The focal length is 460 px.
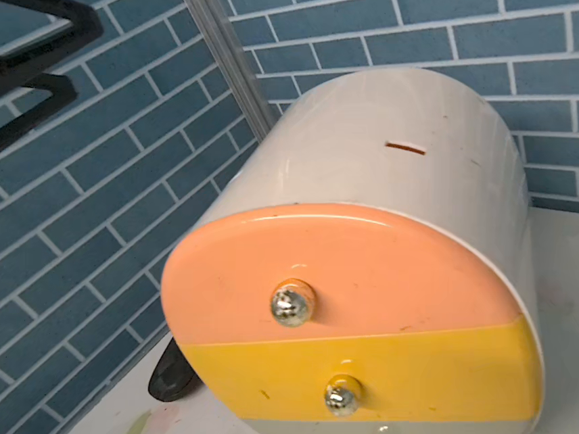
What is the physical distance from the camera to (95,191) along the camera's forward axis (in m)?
0.667

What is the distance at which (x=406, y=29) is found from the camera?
1.696 ft

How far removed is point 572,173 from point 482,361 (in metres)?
0.351

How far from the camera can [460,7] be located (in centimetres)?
45.8

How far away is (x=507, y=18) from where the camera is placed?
0.432 metres

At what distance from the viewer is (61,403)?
0.672m

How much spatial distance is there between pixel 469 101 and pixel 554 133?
0.759 ft

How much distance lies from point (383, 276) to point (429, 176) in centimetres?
5.6

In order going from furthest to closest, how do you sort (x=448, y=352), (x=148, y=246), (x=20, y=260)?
(x=148, y=246) > (x=20, y=260) > (x=448, y=352)

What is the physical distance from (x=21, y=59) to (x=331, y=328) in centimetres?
20.9

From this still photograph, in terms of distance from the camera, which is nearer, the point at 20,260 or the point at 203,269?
the point at 203,269

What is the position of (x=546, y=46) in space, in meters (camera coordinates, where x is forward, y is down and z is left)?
(0.422, -0.162, -0.260)

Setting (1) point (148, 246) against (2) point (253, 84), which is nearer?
(1) point (148, 246)

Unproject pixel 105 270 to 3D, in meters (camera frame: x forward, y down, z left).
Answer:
(0.689, 0.069, 0.237)

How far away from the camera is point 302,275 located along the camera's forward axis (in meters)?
0.242

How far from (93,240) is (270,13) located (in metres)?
0.373

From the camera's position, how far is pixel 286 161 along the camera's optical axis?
269 millimetres

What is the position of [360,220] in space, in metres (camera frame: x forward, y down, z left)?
(0.213, 0.002, -0.035)

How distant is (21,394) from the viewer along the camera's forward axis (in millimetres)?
642

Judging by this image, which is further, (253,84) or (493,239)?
(253,84)

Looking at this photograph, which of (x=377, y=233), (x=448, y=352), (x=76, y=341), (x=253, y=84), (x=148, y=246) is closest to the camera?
(x=377, y=233)

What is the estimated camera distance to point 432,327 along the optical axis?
0.229 metres

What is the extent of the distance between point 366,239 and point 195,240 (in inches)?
3.81
